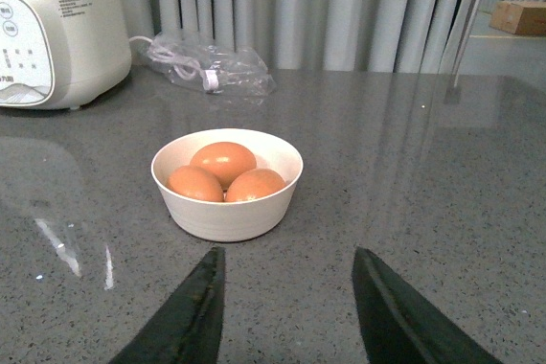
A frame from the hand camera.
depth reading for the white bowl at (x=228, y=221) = 270 millimetres
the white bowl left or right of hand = left
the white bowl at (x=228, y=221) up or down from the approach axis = down
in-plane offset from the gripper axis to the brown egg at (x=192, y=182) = left: 53 millimetres, down: 79 millimetres
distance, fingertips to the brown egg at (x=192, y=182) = 193 millimetres
